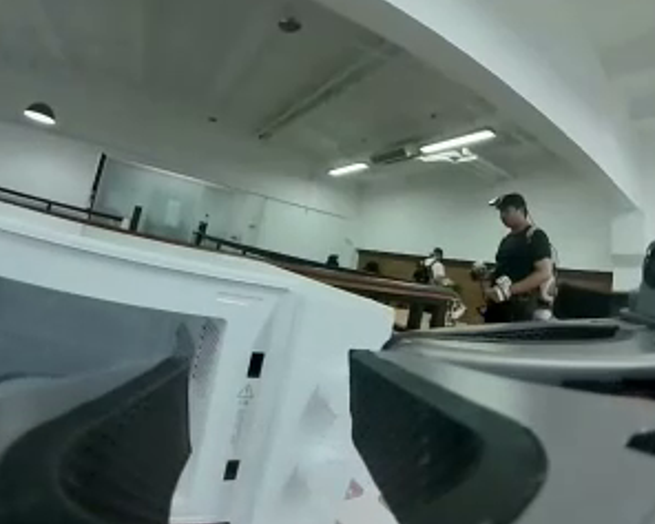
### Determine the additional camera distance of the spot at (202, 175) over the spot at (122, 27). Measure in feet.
7.5

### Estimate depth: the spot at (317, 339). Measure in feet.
0.9

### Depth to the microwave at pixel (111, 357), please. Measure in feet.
1.4

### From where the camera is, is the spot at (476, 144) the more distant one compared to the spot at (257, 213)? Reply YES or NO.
NO

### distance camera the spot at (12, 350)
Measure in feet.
1.1

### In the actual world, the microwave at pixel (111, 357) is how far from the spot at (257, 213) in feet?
17.5

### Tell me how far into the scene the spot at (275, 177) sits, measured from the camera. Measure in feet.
18.2

